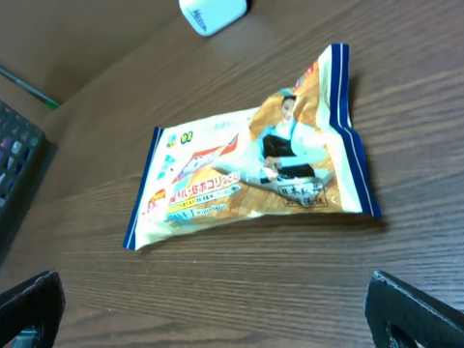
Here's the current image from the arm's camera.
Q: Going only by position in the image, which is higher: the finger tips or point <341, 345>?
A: The finger tips are higher in the image.
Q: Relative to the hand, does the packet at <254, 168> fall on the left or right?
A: My answer: right.
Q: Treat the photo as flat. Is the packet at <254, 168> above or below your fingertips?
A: In the photo, the packet at <254, 168> is above the fingertips.
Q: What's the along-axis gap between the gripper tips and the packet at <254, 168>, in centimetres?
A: That'd be 11.0 centimetres.
